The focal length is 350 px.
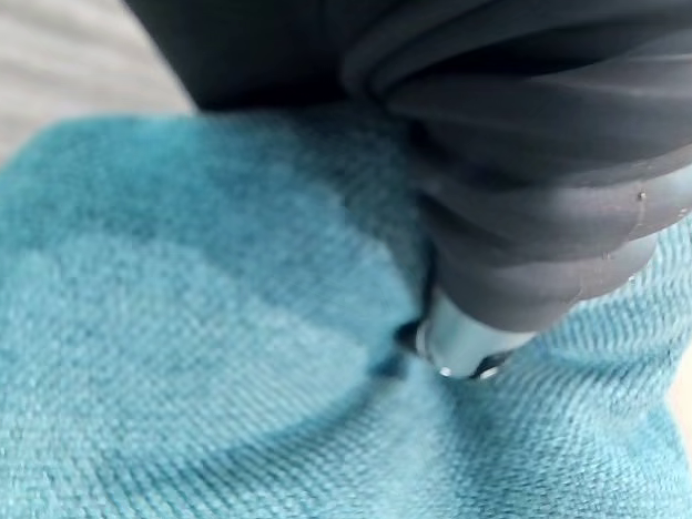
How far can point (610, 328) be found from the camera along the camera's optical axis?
82 millimetres

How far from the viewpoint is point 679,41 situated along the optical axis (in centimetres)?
4.9

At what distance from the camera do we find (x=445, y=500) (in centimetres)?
8.4

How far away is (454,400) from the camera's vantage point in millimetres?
93

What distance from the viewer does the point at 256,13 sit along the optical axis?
0.08 m

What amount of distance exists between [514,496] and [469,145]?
83 millimetres

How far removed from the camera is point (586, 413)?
8.5cm

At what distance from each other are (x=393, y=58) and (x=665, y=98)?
43mm

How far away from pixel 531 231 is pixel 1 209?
138 mm

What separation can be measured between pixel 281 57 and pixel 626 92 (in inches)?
2.66

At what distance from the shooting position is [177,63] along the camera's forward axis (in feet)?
0.29

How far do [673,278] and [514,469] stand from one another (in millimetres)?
59

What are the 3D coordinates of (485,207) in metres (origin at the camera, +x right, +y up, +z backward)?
(0.027, 0.010, -0.068)

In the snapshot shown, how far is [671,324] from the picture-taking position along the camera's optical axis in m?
0.08

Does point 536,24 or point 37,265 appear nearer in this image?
point 536,24

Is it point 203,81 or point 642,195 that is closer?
point 642,195

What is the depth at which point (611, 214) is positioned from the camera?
62mm

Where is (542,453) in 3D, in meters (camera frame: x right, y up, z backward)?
(0.049, -0.048, -0.083)

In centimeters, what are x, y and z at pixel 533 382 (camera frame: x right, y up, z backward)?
(4.9, -3.2, -8.8)

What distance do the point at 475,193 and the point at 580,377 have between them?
0.190ft

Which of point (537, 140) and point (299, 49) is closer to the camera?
point (537, 140)
